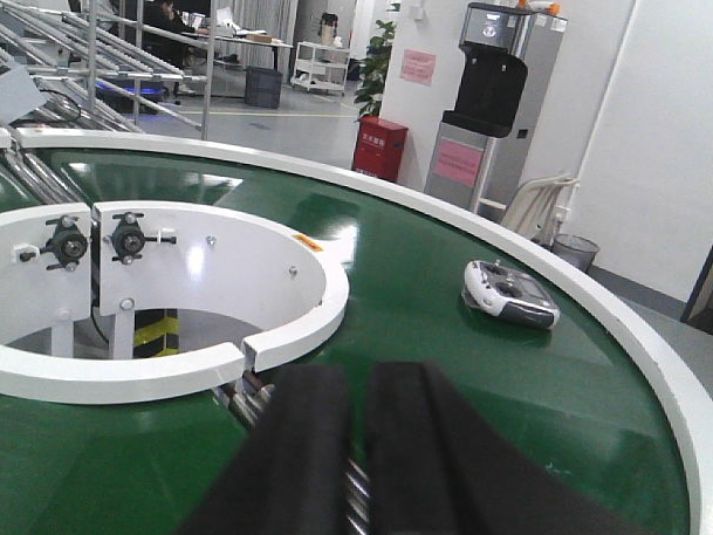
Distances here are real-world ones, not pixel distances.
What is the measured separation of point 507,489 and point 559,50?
349.8cm

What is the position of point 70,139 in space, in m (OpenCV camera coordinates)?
(-0.730, -0.327, 1.479)

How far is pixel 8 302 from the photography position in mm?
978

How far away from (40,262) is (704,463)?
1.05m

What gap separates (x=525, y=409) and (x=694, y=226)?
2.58 metres

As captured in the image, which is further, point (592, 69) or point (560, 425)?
point (592, 69)

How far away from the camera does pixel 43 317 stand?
1061mm

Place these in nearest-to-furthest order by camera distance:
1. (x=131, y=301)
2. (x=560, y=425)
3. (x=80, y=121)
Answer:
(x=560, y=425), (x=131, y=301), (x=80, y=121)

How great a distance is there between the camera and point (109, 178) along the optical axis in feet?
4.40

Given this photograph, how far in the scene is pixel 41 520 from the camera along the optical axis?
1.713 ft

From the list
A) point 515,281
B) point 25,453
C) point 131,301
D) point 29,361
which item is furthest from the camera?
point 131,301

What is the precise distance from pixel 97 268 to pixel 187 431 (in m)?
0.59

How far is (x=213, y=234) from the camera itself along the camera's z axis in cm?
117.7

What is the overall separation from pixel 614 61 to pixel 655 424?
2.69m

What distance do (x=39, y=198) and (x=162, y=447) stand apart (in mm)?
779

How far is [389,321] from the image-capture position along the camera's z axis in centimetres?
96.5

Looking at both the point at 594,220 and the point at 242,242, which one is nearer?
the point at 242,242

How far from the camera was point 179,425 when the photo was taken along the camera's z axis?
65.8cm

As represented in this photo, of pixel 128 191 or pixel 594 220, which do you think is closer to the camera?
pixel 128 191

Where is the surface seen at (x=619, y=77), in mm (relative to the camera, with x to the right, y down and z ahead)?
(1370, -989, 3000)

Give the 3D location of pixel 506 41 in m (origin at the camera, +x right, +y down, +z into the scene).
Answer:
(0.761, -1.150, 2.919)

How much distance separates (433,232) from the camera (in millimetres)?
1407

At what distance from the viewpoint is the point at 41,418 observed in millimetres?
631
